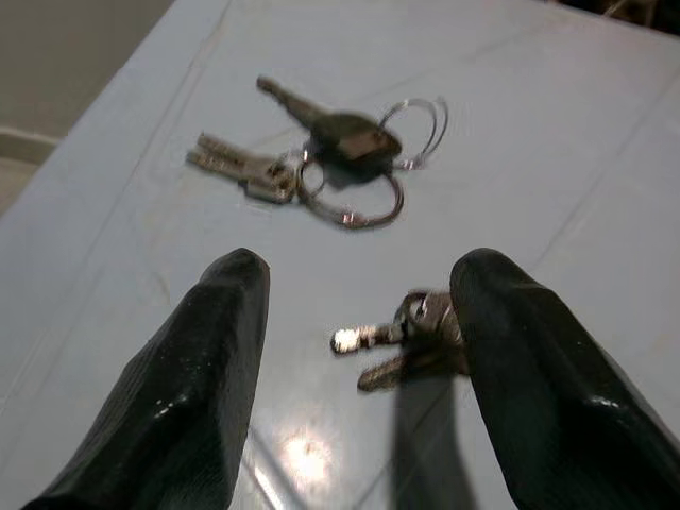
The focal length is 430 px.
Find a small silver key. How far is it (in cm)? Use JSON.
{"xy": [266, 177], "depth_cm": 14.7}
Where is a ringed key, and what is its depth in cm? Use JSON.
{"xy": [351, 138], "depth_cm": 15.9}
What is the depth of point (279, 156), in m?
0.161
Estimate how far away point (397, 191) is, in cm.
16.1
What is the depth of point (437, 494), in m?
0.095
